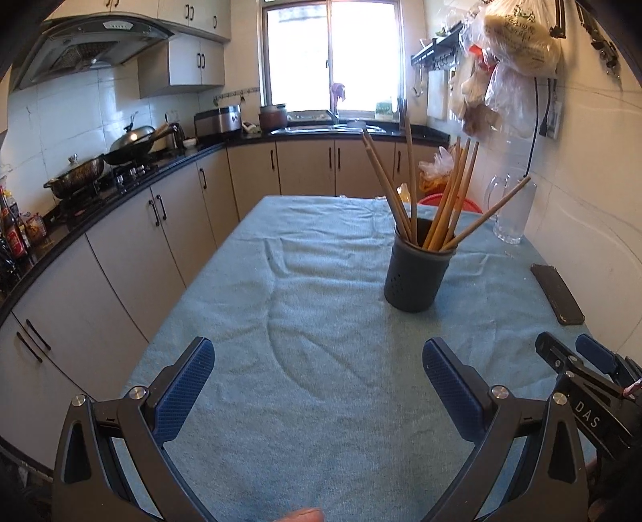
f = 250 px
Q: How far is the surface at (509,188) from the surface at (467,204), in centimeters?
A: 50.1 cm
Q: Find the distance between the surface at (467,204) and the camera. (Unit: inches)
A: 33.9 in
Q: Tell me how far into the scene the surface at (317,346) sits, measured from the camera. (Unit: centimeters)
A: 27.0 cm
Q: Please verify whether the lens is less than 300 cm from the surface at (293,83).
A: Yep
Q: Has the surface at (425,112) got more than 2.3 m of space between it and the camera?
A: Nope
